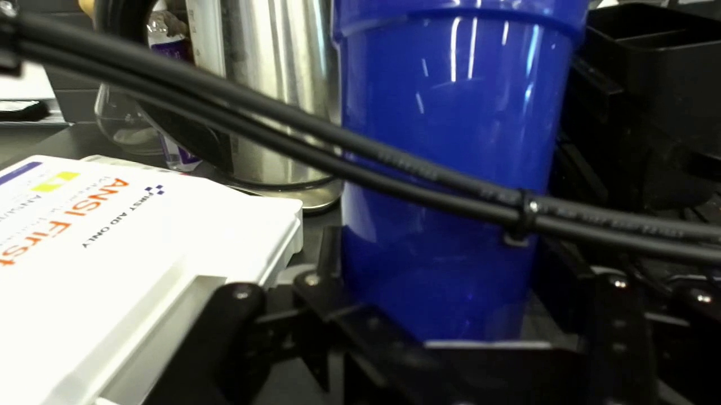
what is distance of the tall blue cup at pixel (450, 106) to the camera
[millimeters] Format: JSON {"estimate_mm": 110}
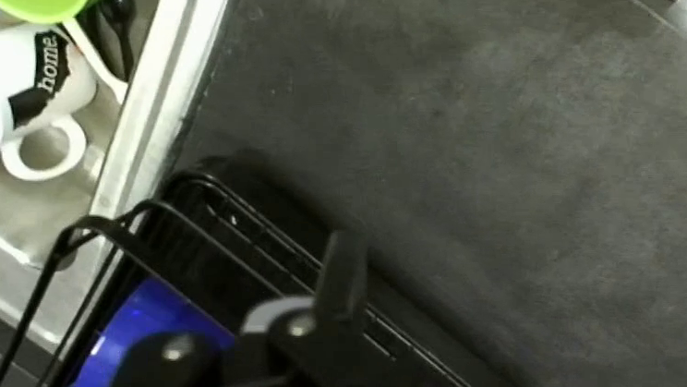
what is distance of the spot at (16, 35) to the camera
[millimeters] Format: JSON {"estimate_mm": 623}
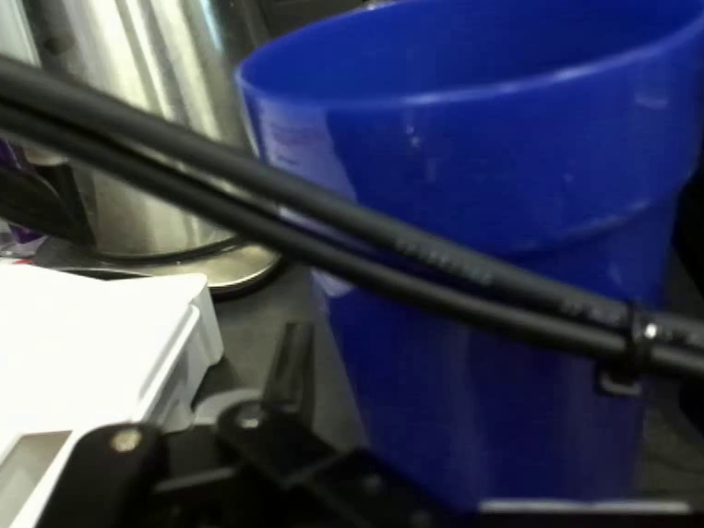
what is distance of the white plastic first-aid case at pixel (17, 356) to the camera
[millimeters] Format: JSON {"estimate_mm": 225}
